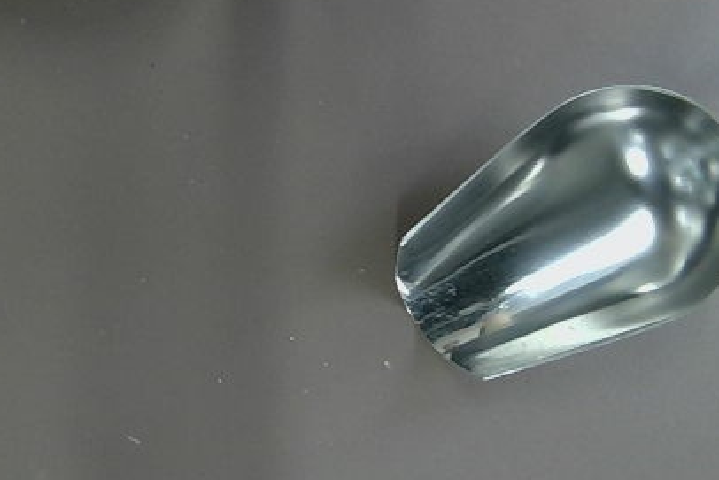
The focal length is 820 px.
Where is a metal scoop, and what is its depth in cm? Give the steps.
Pixel: (608, 218)
Edge pixels: (634, 88), (704, 298)
Apparent size = √((704 − 634)² + (298 − 88)²) = 221 px
Actual size ≈ 9.0 cm
Depth = focal length × actual size / apparent size = 820 × 9.0 / 221 = 33.4 cm
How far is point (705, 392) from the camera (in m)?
0.366
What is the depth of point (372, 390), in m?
0.369
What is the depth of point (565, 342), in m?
0.343
